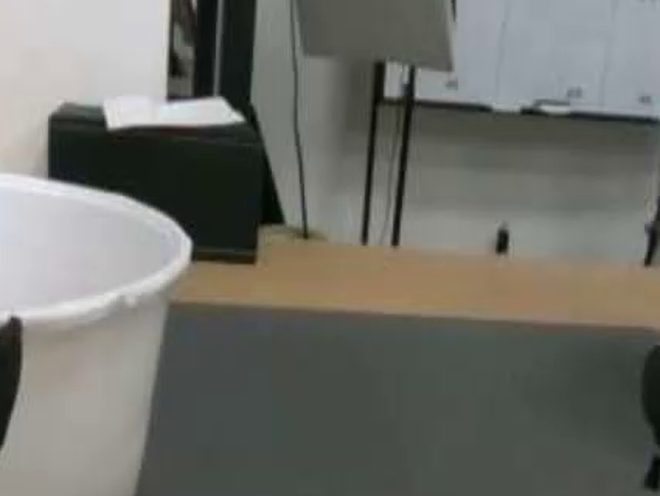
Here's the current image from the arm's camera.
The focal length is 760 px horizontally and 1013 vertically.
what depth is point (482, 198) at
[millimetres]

3259 millimetres.

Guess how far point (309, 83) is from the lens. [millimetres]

3014 millimetres.

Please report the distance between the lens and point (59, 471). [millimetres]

257 millimetres.

